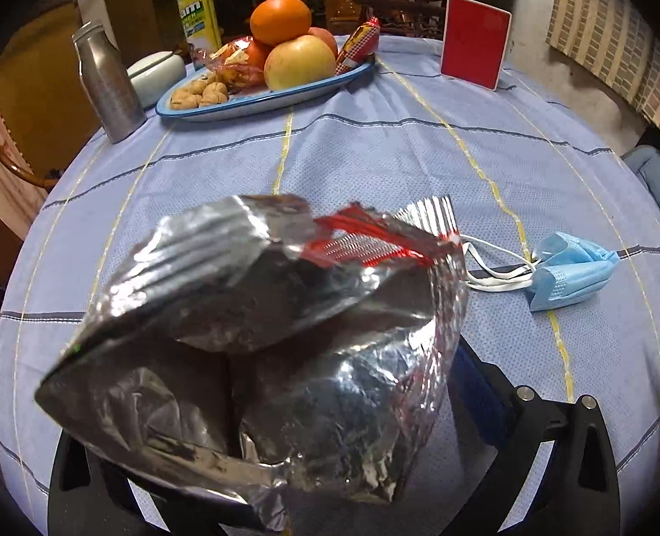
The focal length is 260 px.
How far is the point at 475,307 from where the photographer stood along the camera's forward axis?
4.30 inches

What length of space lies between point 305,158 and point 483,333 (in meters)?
0.146

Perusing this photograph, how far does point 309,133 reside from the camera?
0.581 feet

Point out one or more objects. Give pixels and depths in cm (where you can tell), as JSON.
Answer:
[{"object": "white bowl", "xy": [156, 73], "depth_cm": 25.3}, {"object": "red box", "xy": [475, 41]}, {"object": "crumpled snack bag", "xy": [265, 332]}, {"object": "blue fruit plate", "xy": [265, 105], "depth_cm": 20.0}, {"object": "metal bottle", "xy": [107, 84]}, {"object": "blue face mask", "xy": [569, 272]}]

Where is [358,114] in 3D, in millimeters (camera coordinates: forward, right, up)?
(198, 24, 131)

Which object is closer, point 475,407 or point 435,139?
point 475,407

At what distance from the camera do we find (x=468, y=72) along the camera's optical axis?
9.94 inches

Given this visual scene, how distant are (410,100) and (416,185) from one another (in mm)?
139

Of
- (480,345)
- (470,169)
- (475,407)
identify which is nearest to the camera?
(475,407)

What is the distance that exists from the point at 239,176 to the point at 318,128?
0.069 meters

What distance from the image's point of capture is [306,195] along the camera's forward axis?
14.6 centimetres

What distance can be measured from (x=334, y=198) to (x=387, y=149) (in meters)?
0.064

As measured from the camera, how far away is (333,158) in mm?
164

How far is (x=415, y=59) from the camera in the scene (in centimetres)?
31.4

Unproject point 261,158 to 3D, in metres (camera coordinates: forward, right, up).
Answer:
(0.173, -0.049, 0.078)

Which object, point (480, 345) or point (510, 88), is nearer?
point (480, 345)

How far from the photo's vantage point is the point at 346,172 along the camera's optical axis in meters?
0.158

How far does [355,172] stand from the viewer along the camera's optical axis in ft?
0.517
